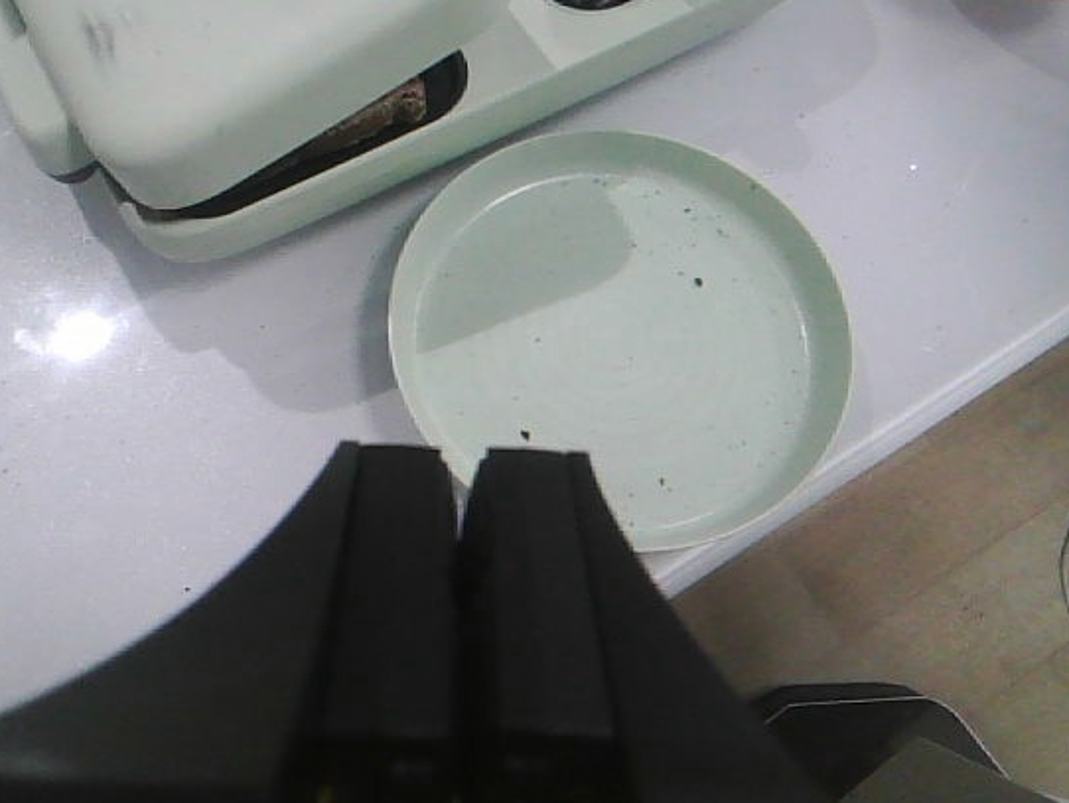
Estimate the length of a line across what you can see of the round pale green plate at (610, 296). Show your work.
True size ≈ 18.5 cm
Edge pixels: (404, 247), (840, 415)
Size in pixels = √((840 - 404)² + (415 - 247)²) = 467 px
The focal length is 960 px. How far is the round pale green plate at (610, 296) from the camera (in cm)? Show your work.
Depth = focal length × true size / size in pixels = 960 × 18.5 / 467 = 38.0 cm
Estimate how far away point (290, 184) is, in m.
0.364
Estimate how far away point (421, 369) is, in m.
0.390
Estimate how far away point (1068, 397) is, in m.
1.275
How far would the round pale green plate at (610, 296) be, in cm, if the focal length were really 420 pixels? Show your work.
Depth = focal length × true size / size in pixels = 420 × 18.5 / 467 = 16.6 cm
